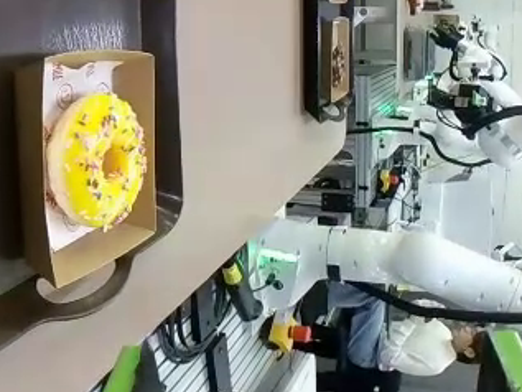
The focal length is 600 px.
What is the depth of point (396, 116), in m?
2.86
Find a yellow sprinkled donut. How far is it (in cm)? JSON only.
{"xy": [96, 160], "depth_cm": 38.5}
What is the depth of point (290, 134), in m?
0.91
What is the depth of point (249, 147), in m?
0.75
